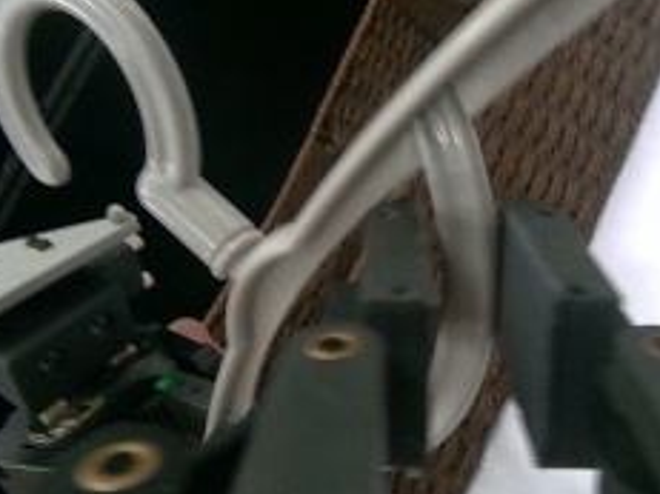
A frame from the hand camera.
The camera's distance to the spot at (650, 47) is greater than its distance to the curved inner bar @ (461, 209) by 0.246 m.
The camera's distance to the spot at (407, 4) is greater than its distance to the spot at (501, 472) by 0.208 m.
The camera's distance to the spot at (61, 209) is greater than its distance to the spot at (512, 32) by 1.167 m.
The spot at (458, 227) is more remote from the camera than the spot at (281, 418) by 0.029 m.
